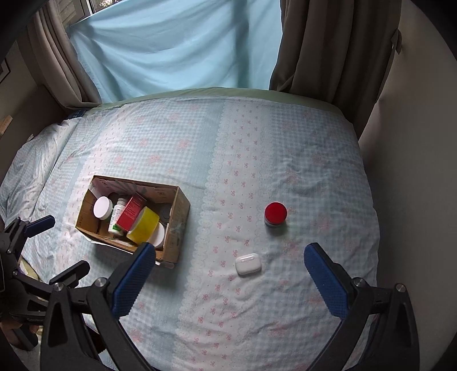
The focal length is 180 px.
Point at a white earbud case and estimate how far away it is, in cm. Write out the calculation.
Pixel: (247, 263)
Opposite edges: (235, 268), (261, 261)
Span in the image = sqrt((261 - 235)^2 + (268 - 261)^2) = 27 px
True span ≈ 5.6 cm
Depth = focal length * true span / span in the image = 180 * 5.6 / 27 = 37.3 cm
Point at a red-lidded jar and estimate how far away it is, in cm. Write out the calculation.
Pixel: (274, 214)
Opposite edges: (275, 201), (275, 226)
Span in the image = 226 - 201 = 25 px
True span ≈ 5.4 cm
Depth = focal length * true span / span in the image = 180 * 5.4 / 25 = 38.9 cm
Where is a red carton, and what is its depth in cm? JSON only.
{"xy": [130, 211], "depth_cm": 38.1}
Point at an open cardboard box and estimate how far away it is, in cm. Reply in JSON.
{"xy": [178, 211], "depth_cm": 35.9}
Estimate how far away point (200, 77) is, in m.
0.775
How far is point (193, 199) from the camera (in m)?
0.436
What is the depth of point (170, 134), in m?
0.537
